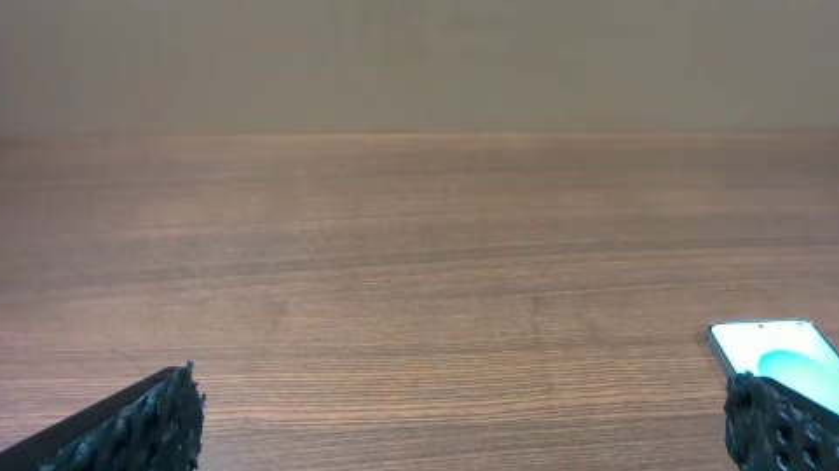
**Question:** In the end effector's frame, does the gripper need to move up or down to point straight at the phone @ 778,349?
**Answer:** Shift down.

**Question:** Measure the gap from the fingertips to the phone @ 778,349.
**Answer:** 310mm, roughly.

